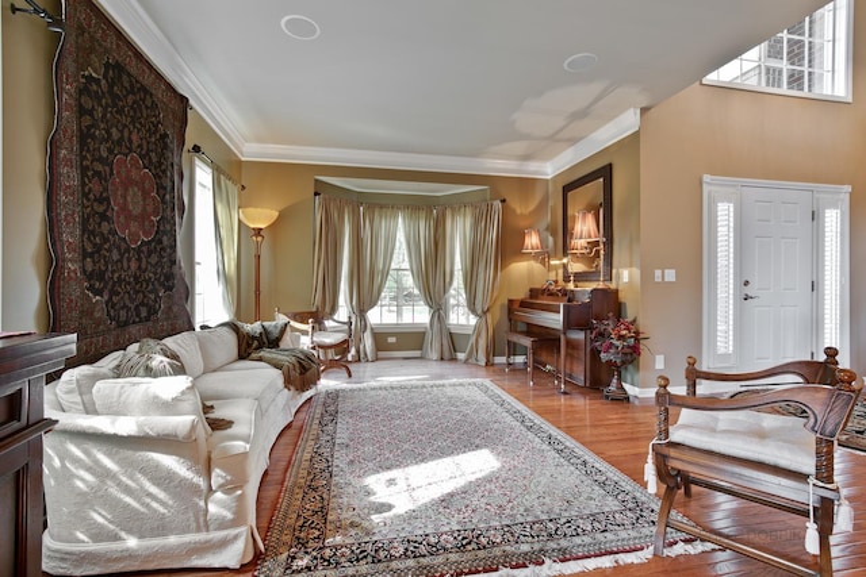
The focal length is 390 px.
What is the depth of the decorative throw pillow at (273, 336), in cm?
375.8
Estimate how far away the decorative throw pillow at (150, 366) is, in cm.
187.0
